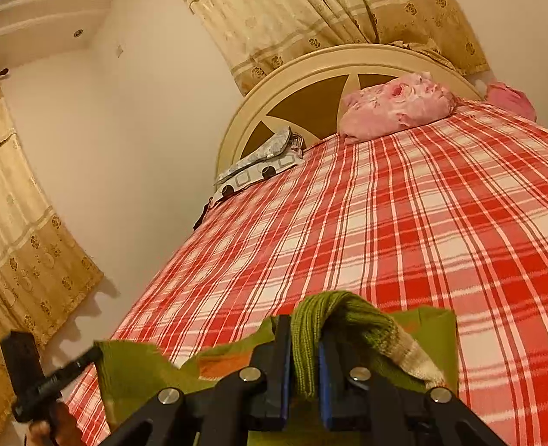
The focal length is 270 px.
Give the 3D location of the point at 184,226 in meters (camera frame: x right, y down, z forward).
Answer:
(-0.793, 0.016, 2.263)

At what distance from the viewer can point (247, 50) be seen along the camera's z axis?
1.39 m

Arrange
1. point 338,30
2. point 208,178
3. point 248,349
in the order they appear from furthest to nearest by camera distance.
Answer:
point 208,178 → point 338,30 → point 248,349

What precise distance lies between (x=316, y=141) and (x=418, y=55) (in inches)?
32.04

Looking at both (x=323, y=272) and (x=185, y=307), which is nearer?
(x=323, y=272)

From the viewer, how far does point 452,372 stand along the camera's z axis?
176 mm

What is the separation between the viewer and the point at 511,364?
0.14 meters

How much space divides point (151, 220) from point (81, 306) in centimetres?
89.9

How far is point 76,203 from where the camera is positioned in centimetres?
147.5

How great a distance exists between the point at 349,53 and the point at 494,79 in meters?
0.88

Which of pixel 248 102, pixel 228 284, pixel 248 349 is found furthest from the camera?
pixel 248 102

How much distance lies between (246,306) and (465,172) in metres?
0.54

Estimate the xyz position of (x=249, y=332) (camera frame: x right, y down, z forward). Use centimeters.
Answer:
(-4.3, 17.8, 41.1)

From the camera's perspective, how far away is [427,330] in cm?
23.3

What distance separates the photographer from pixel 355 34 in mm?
1169

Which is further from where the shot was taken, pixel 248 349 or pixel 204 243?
pixel 204 243

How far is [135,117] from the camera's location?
6.327ft

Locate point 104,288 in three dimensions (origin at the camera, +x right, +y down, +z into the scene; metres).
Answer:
(-1.165, 0.401, 1.501)

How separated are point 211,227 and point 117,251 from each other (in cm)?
99.9

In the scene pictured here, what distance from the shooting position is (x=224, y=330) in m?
0.45

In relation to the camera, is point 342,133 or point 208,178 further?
point 208,178

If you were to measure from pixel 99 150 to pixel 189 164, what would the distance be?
0.79m

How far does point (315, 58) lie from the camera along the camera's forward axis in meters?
1.30
